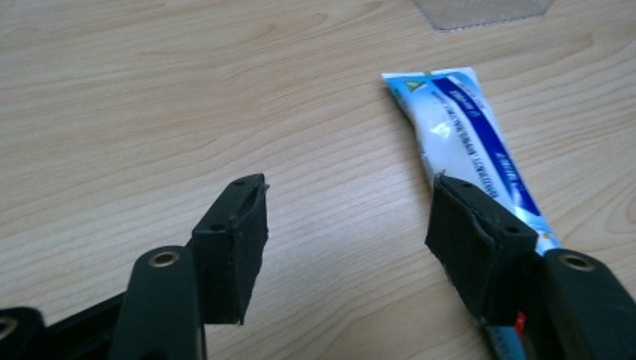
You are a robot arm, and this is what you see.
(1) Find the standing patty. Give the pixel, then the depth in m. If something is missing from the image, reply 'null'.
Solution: null
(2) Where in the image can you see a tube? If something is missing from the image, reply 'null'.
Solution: (468,143)
